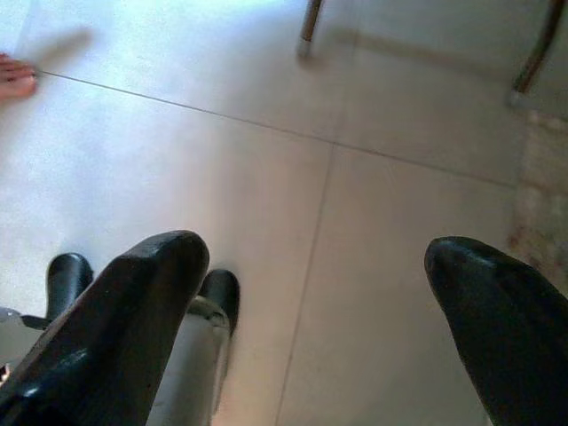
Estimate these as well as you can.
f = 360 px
Give the depth of the tiled floor at x=266, y=177 relative to the camera. Roughly is fine. Reply in plain English.
=> The depth of the tiled floor at x=266, y=177 is 62cm.
How far from the camera would you say the spot at pixel x=28, y=297 is? Roughly is fine. Reply in plain English.
=> The spot at pixel x=28, y=297 is at a depth of 58cm.
What depth does the camera see the spot at pixel x=327, y=329 at? Roughly is fine. Reply in plain English.
=> The range from the camera to the spot at pixel x=327, y=329 is 61cm.
What's the as-the-crow-flies distance from the tiled floor at x=266, y=177 to the spot at pixel x=122, y=219? Roughly is fine. Reply in plain English.
=> The vector from the tiled floor at x=266, y=177 to the spot at pixel x=122, y=219 has a length of 25cm.
Depth estimate for the spot at pixel x=164, y=30, please. Roughly is fine. Reply in plain English.
=> The camera sees the spot at pixel x=164, y=30 at a depth of 63cm.
Give me the depth of the spot at pixel x=287, y=119. Roughly is fine. Reply in plain English.
=> The z-distance from the camera to the spot at pixel x=287, y=119 is 63cm.
